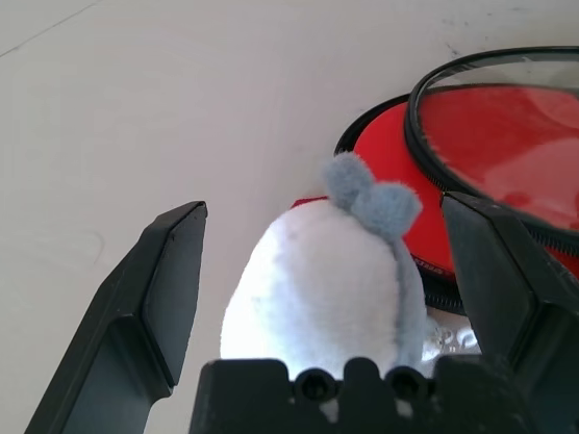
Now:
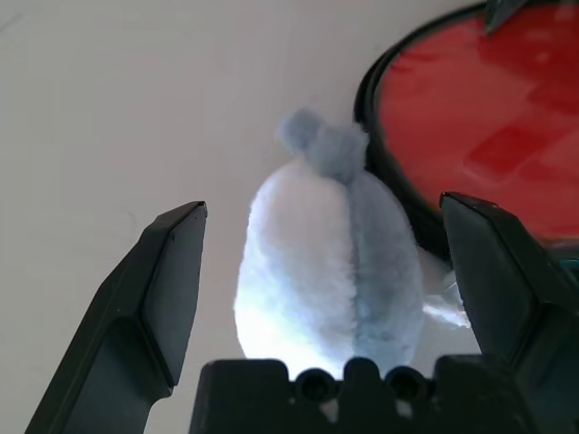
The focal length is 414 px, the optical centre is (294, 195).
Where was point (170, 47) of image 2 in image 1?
[176, 94]
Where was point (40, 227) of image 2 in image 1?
[32, 237]
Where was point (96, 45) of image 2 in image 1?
[108, 85]
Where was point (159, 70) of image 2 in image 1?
[164, 112]
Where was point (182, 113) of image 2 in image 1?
[181, 151]
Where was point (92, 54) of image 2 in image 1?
[103, 93]
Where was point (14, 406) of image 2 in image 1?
out of view
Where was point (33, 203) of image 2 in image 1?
[29, 215]
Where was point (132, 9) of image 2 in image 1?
[145, 60]
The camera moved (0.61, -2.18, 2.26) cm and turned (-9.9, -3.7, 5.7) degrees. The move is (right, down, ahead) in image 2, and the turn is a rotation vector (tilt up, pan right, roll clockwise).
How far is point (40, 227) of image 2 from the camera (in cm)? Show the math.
Match in image 1: (32, 237)
Lens distortion: small
With the camera's turn undone = (32, 237) rotated by (9.9, 3.7, -5.7) degrees = (71, 189)
Disparity in y = 189 - 227 = -38 px
Pixels from centre = 189 - 195 = -6 px
Depth = (focal length * move down - pixels from centre * move ahead) / disparity = (414 * (-2.18) - (-6) * 2.26) / (-38) = (-902.52 - (-13.56)) / (-38) = -888.96 / (-38) = 23.4 cm
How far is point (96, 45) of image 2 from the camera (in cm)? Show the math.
Match in image 1: (108, 85)
Lens distortion: small
With the camera's turn undone = (108, 85) rotated by (9.9, 3.7, -5.7) degrees = (116, 27)
Disparity in x = 116 - 96 = 20 px
Pixels from centre = 116 - 294 = -178 px
Depth = (focal length * move right - pixels from centre * move ahead) / disparity = (414 * 0.61 - (-178) * 2.26) / 20 = (252.54 - (-402.28)) / 20 = 654.82 / 20 = 32.7 cm
